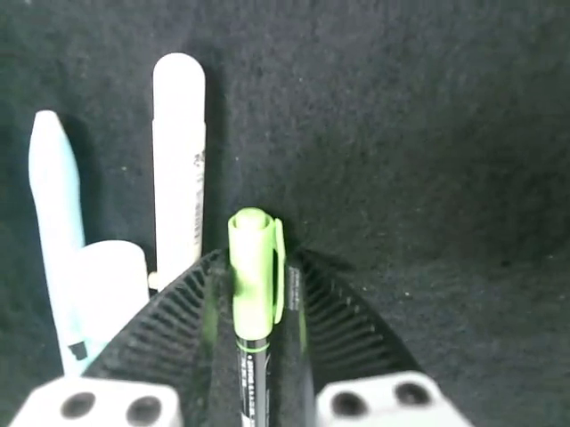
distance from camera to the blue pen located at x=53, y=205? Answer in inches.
It's 4.4 inches away.
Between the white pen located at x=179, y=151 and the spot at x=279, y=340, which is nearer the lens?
The white pen located at x=179, y=151 sits closer.
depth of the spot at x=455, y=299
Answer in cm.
That's 12.9 centimeters.
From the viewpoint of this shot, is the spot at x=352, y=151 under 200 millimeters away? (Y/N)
Y
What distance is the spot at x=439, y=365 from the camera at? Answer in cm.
That's 14.2 centimeters.
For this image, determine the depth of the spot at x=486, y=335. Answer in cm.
Maybe 13.5 centimeters.
